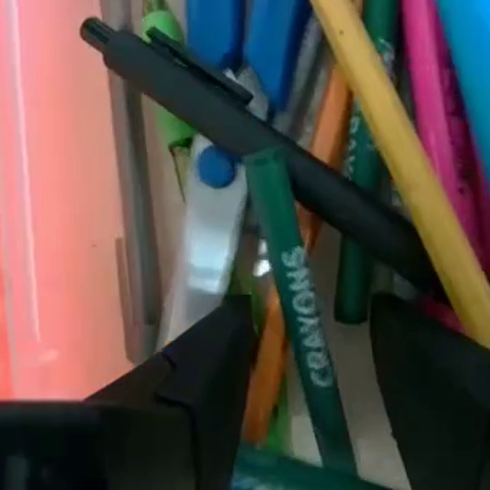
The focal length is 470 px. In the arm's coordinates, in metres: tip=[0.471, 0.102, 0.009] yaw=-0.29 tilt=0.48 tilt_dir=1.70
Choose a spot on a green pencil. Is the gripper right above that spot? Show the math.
Green pencil: at (295, 303)
Where the gripper would land: (315, 317)
Gap right in the picture ~ -0.001 m
Gap up in the picture ~ 0.004 m
Picture right, in the arm's axes = (cos(yaw), sin(yaw)) = (cos(-0.29), sin(-0.29)) = (0.958, -0.286)
Picture up, in the arm's axes = (-sin(yaw), cos(yaw)) = (0.286, 0.958)
Move = gap right * picture right + gap up * picture up = -0.001 * (0.958, -0.286) + 0.004 * (0.286, 0.958) = (0.000, 0.004) m
Goal = tip + move = (0.471, 0.102) + (0.000, 0.004) = (0.471, 0.106) m
Length of the move = sqrt(0.000**2 + 0.004**2) = 0.004 m
Lined up (within 0.02 m)? 0.004 < 0.02, so yes
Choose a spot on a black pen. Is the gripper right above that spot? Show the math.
Black pen: at (239, 131)
Where the gripper would land: (315, 317)
Gap right in the picture ~ -0.013 m
Gap up in the picture ~ 0.039 m
Picture right, in the arm's axes = (cos(yaw), sin(yaw)) = (cos(-0.29), sin(-0.29)) = (0.958, -0.286)
Picture up, in the arm's axes = (-sin(yaw), cos(yaw)) = (0.286, 0.958)
Move = gap right * picture right + gap up * picture up = -0.013 * (0.958, -0.286) + 0.039 * (0.286, 0.958) = (-0.001, 0.041) m
Goal = tip + move = (0.471, 0.102) + (-0.001, 0.041) = (0.470, 0.143) m
Length of the move = sqrt((-0.001)**2 + 0.041**2) = 0.041 m
Lined up (within 0.02 m)? 0.041 >= 0.02, so no
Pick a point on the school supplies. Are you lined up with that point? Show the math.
School supplies: at (436, 190)
Where the gripper would land: (315, 317)
Gap right in the picture ~ 0.026 m
Gap up in the picture ~ 0.024 m
Picture right, in the arm's axes = (cos(yaw), sin(yaw)) = (cos(-0.29), sin(-0.29)) = (0.958, -0.286)
Picture up, in the arm's axes = (-sin(yaw), cos(yaw)) = (0.286, 0.958)
Move = gap right * picture right + gap up * picture up = 0.026 * (0.958, -0.286) + 0.024 * (0.286, 0.958) = (0.032, 0.016) m
Goal = tip + move = (0.471, 0.102) + (0.032, 0.016) = (0.503, 0.118) m
Length of the move = sqrt(0.032**2 + 0.016**2) = 0.036 m
Lined up (within 0.02 m)? 0.036 >= 0.02, so no
